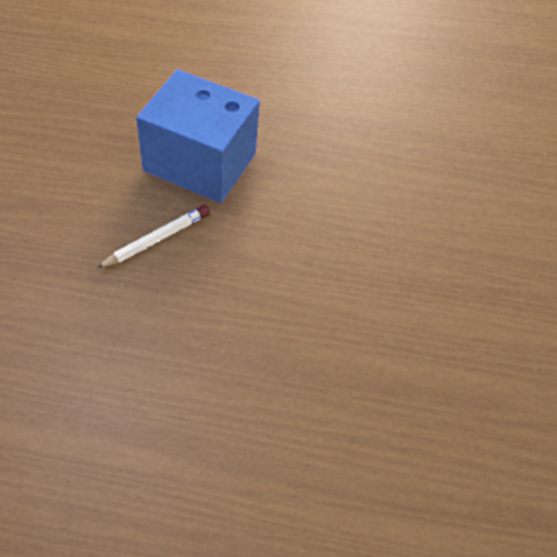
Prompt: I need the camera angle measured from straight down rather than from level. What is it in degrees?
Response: 34

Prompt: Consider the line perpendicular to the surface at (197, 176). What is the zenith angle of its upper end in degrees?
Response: 90

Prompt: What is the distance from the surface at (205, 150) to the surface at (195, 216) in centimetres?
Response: 5

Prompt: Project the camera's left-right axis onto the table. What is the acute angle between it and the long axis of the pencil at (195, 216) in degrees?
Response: 37

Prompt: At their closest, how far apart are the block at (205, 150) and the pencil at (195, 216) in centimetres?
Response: 1

